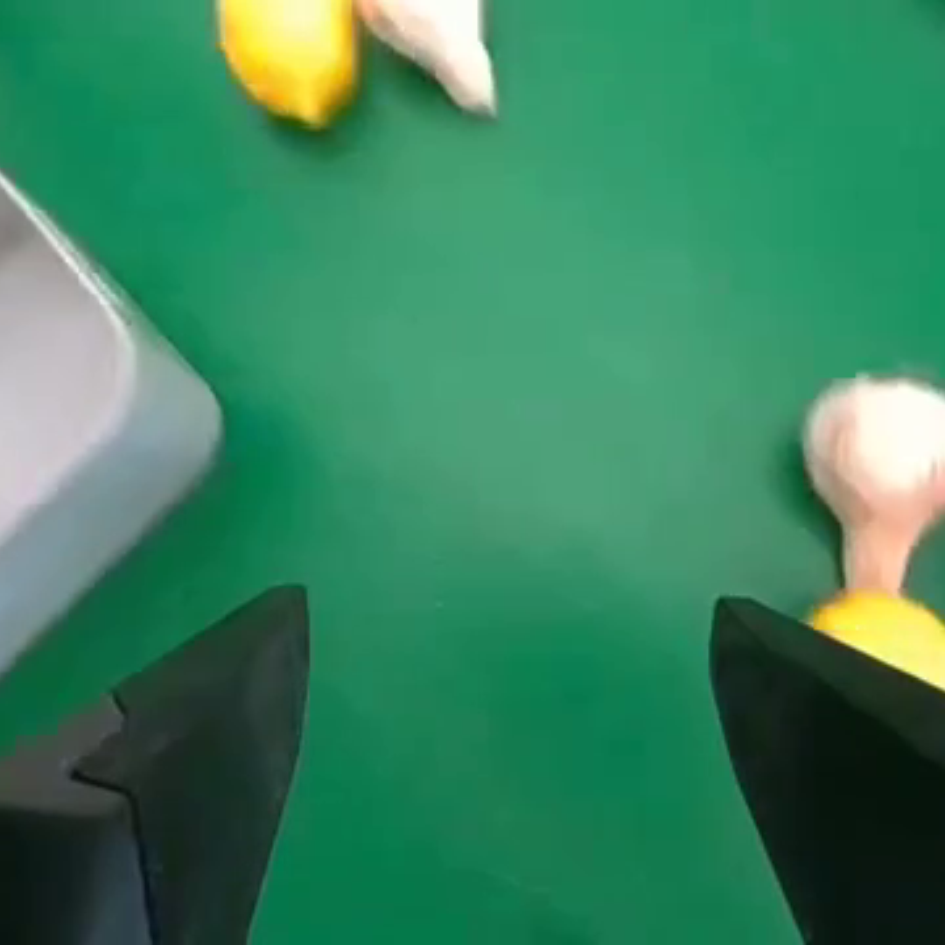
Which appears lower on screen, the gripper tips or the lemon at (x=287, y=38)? the gripper tips
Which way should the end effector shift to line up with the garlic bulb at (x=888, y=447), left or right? right
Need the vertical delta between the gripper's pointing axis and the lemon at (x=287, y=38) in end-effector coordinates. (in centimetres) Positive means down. -9.4
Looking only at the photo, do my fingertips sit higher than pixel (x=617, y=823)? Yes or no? yes
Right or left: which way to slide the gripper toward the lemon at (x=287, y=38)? left
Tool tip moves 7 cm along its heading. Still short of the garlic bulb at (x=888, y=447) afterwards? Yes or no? yes
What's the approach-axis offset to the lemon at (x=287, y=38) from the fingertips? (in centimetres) 22.1
